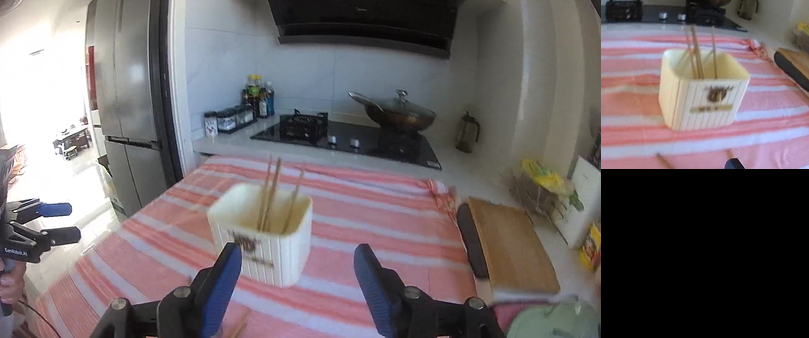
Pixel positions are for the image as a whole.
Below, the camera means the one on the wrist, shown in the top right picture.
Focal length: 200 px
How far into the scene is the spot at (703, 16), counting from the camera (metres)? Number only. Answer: 1.000
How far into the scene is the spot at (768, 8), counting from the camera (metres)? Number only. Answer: 1.165
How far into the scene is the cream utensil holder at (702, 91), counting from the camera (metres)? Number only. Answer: 0.353
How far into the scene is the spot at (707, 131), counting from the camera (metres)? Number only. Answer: 0.417
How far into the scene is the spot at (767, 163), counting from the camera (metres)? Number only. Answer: 0.377
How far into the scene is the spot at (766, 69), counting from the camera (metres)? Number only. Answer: 0.769
